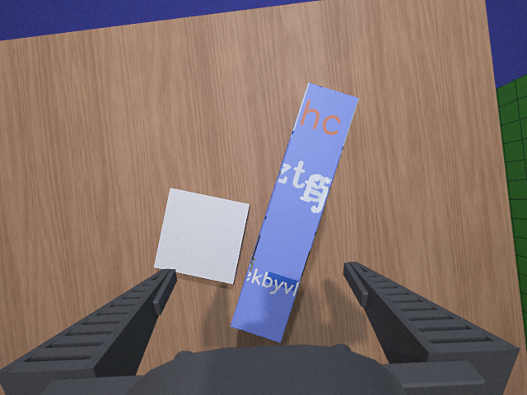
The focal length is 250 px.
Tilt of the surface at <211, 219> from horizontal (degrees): 0
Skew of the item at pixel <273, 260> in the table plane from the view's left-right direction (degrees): 72
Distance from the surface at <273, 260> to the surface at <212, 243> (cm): 9
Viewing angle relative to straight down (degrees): 1
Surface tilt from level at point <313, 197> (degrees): 0
